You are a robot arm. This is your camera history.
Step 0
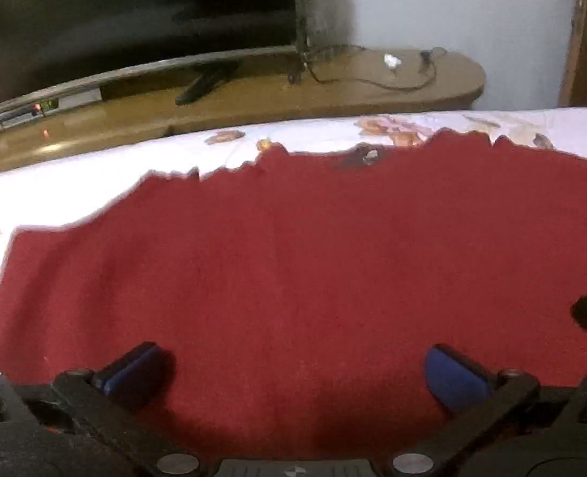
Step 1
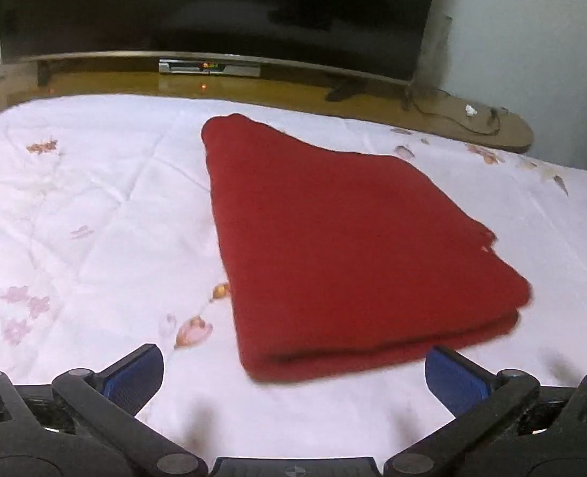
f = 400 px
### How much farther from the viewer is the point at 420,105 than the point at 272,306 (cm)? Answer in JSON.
{"estimate_cm": 83.2}

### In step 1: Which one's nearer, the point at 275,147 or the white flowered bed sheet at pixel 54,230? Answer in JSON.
{"estimate": "white flowered bed sheet at pixel 54,230"}

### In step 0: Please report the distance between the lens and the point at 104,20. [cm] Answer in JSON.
{"estimate_cm": 60.6}

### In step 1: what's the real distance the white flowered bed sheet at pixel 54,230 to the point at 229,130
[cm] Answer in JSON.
{"estimate_cm": 17.6}

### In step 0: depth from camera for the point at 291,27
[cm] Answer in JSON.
{"estimate_cm": 70.1}

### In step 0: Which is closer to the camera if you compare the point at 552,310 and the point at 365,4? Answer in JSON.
{"estimate": "point at 552,310"}

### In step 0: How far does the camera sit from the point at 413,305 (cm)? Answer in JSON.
{"estimate_cm": 17.0}

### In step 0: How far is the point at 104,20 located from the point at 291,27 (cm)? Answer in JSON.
{"estimate_cm": 35.1}

